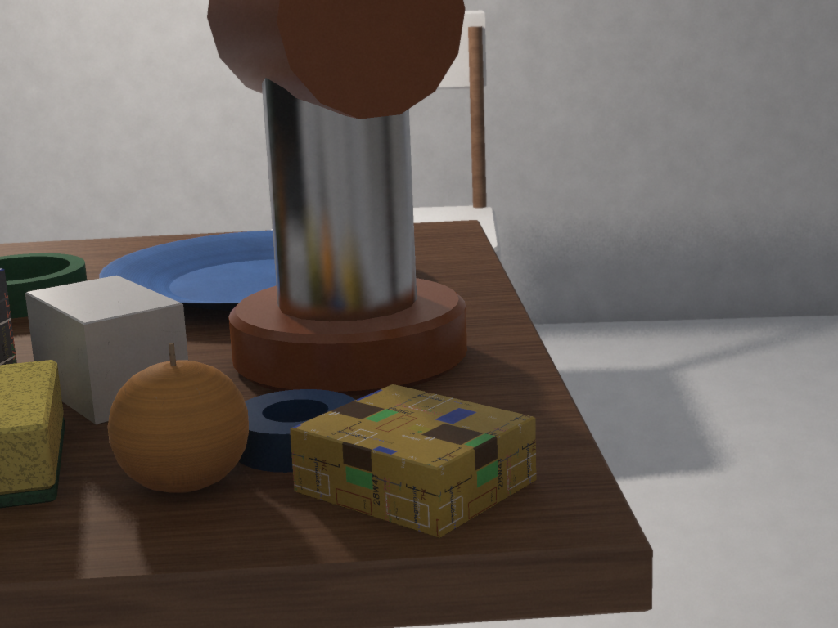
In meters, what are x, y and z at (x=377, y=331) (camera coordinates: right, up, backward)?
(-0.022, -0.009, -0.673)

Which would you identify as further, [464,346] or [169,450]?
[464,346]

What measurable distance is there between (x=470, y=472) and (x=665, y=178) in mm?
2820

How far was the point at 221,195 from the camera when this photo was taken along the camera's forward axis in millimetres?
3281

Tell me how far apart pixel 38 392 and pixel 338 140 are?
20.3cm

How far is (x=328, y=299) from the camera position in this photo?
691 mm

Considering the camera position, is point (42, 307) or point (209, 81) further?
point (209, 81)

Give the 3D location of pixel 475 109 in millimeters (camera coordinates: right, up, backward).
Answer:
(112, 408, -2495)

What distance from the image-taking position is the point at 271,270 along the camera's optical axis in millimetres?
949

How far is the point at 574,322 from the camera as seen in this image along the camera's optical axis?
335.0 centimetres

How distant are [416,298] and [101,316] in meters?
0.18

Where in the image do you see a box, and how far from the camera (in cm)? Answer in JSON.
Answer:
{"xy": [102, 337], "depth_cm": 64.2}

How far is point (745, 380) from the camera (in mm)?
2853

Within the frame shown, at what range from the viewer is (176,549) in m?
0.51

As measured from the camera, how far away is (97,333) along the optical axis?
640 mm

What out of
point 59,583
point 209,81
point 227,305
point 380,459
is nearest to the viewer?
point 59,583

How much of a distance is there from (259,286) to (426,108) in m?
2.36

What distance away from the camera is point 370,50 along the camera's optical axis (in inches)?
25.28
